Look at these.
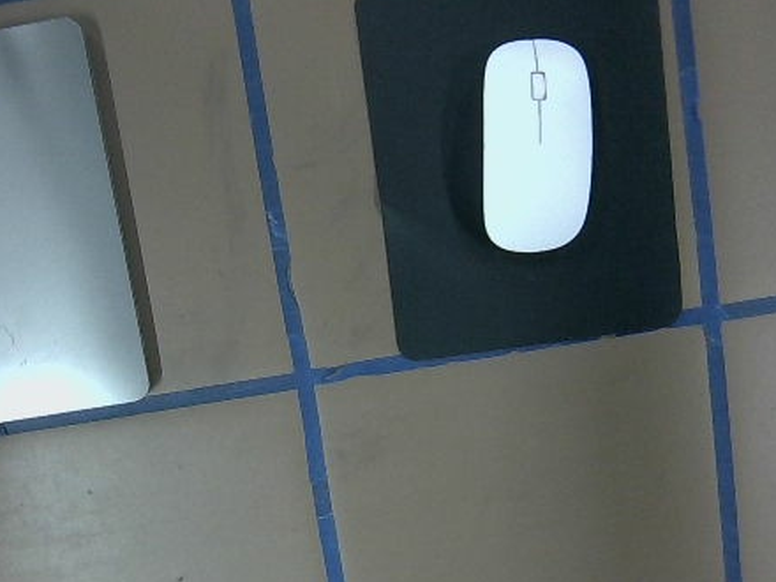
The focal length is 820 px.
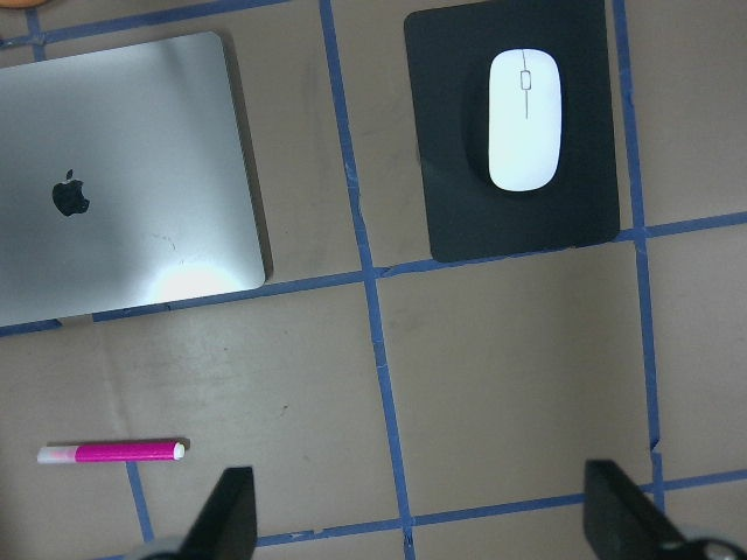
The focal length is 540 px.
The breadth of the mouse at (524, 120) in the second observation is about 5.8 cm.
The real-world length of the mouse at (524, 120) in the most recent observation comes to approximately 11.2 cm.
